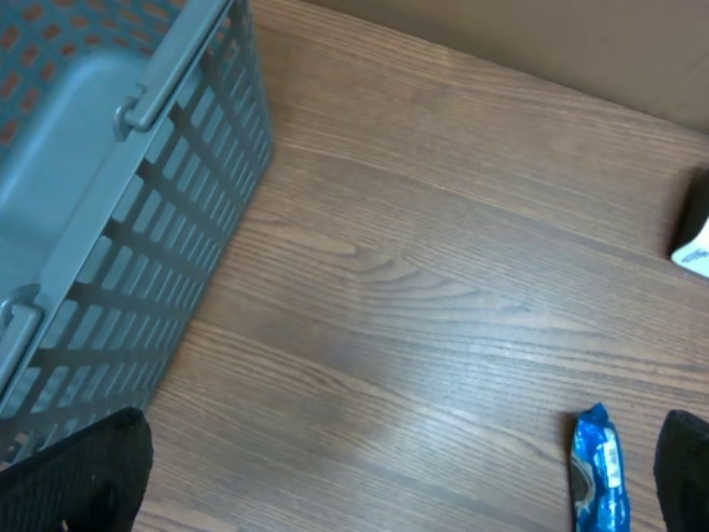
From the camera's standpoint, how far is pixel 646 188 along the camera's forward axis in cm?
49.0

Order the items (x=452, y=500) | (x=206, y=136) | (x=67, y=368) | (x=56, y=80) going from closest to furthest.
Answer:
(x=67, y=368) → (x=206, y=136) → (x=452, y=500) → (x=56, y=80)

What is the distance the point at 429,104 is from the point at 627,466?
41.9 centimetres

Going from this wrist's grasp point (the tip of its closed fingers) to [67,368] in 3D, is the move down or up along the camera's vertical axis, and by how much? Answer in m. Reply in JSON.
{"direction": "down", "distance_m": 0.022}

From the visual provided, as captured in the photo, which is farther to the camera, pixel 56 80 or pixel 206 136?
pixel 56 80

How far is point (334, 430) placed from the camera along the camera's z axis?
0.457m

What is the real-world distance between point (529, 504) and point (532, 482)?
0.020 meters

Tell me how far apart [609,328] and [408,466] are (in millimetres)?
242

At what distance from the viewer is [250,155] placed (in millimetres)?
423

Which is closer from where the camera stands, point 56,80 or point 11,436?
point 11,436

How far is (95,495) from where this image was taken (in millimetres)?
83

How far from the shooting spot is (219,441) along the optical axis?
46.0cm

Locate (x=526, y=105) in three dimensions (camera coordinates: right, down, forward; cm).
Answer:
(19.1, -17.7, 51.6)

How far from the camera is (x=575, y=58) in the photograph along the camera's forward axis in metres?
0.481

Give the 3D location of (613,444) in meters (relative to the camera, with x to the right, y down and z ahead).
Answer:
(0.234, 0.161, 0.411)

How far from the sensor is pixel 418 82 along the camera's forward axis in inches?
20.73

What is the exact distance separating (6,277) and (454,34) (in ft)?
1.702

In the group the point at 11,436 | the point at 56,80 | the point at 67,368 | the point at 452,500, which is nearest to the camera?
the point at 11,436

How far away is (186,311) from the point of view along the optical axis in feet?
1.428

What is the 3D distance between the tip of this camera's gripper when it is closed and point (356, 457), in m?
0.384

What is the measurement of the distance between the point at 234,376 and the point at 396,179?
0.255 meters

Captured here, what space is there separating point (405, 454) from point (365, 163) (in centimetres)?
29.5

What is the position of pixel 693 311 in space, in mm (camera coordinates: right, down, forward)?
(349, 47, 462)

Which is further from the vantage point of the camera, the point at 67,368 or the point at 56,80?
the point at 56,80

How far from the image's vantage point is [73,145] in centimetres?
51.7

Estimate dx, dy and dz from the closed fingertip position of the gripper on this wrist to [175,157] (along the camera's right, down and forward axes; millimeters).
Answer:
(-112, -98, 198)

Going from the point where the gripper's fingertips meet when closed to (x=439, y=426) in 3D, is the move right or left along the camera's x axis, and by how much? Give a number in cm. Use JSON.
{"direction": "right", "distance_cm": 7.4}
